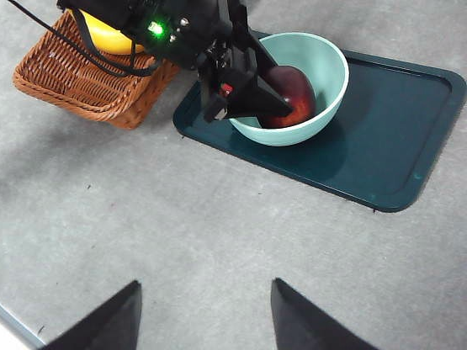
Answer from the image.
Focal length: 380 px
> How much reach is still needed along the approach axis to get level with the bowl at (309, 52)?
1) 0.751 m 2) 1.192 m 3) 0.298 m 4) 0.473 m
3
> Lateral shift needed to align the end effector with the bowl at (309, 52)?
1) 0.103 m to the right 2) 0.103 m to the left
1
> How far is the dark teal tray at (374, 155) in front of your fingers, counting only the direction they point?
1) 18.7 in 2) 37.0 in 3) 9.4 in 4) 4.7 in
3
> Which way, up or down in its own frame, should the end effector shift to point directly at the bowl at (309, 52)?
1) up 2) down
1
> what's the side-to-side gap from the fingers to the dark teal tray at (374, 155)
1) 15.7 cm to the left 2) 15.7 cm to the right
2
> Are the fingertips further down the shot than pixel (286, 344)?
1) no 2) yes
1
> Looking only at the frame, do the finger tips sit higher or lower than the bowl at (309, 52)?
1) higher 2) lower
2
